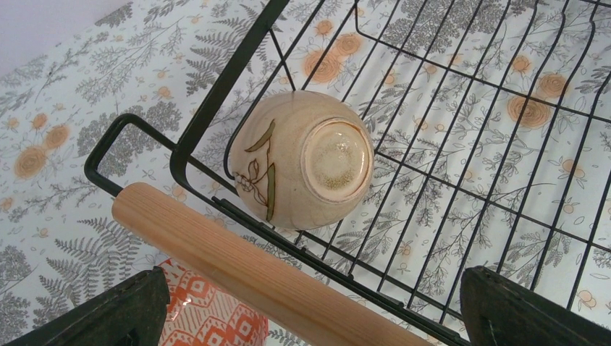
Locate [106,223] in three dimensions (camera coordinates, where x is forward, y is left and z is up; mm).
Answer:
(332, 213, -54)

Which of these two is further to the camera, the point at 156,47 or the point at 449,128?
the point at 156,47

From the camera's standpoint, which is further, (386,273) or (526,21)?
(526,21)

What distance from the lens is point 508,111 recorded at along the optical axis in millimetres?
316

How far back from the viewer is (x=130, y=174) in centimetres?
34.8

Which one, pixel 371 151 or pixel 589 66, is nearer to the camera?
pixel 371 151

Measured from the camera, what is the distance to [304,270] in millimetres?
292

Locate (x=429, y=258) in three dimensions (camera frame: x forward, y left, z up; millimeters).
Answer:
(279, -111, -77)

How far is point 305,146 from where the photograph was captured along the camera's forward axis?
0.21m

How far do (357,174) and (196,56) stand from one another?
11.05 inches

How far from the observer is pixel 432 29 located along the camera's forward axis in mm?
359

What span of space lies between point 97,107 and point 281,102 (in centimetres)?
28.8

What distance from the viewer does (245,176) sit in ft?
0.74

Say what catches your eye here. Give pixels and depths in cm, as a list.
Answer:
- orange patterned bowl (207, 310): 28.2 cm

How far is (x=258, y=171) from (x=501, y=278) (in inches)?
6.40

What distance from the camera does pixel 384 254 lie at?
288 millimetres

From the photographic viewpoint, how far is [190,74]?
381mm
